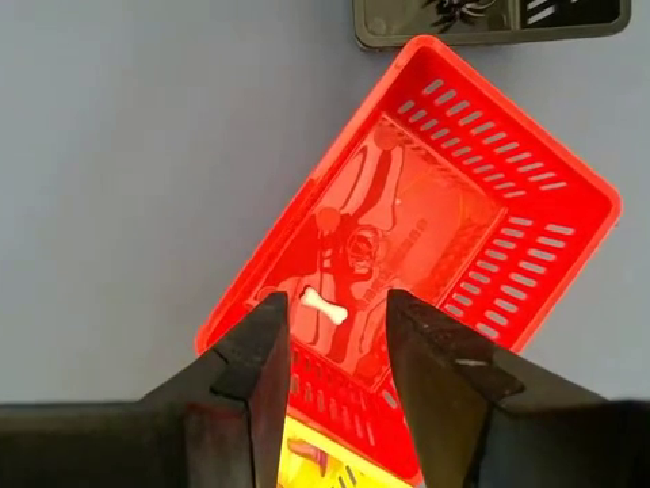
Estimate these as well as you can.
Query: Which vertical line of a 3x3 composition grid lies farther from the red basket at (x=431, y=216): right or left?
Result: Left.
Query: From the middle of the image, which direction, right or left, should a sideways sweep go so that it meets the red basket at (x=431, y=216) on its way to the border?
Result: Right.
